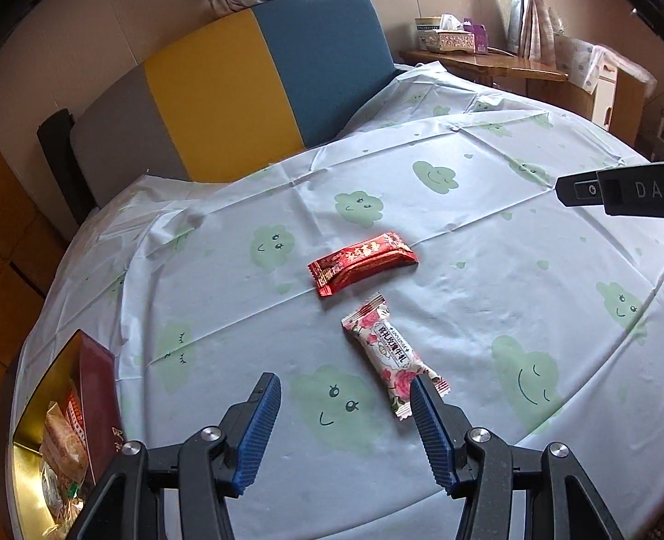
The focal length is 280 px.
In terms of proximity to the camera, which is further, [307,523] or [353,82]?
[353,82]

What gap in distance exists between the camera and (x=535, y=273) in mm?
181

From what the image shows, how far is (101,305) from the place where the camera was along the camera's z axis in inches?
11.51

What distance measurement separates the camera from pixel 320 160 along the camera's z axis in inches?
14.00

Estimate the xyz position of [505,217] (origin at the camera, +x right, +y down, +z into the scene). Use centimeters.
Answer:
(16.0, -5.3, 22.7)

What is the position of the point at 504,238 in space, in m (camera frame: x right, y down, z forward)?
(0.148, -0.031, 0.211)

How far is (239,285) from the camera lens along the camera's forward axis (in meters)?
0.24

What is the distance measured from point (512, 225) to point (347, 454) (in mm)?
229

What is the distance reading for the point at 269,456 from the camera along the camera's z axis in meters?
0.14

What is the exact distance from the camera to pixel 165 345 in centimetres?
21.5

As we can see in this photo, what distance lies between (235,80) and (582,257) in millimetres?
893

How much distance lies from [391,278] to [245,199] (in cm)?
21.4

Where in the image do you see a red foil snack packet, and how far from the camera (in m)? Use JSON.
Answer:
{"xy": [363, 263], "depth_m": 0.208}

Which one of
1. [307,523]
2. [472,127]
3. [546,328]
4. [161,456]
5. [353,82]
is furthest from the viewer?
[353,82]

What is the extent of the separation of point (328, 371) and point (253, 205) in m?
0.22

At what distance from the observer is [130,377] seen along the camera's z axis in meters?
0.21

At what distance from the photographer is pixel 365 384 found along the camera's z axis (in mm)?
161

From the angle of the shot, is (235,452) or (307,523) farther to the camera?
(307,523)

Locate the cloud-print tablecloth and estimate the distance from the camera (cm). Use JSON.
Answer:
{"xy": [485, 281], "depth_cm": 18.9}
